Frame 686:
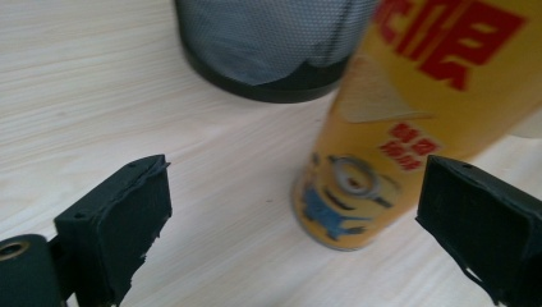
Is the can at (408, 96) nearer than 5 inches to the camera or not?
yes
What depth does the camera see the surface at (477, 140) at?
3.8 inches
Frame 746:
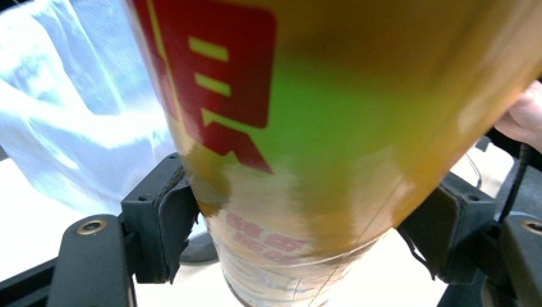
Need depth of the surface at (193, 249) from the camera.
13.6 inches
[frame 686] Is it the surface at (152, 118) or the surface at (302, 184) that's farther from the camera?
the surface at (152, 118)
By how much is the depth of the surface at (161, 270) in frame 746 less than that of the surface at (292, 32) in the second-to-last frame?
5.2 inches
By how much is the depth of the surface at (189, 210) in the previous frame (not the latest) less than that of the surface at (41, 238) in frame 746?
7.7 inches
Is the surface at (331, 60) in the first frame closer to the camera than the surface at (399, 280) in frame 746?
yes
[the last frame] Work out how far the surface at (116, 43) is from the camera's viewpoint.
10.6 inches
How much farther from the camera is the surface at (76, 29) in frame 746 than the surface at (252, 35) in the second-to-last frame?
1.4 inches
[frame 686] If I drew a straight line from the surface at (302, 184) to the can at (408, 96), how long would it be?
3.9 inches
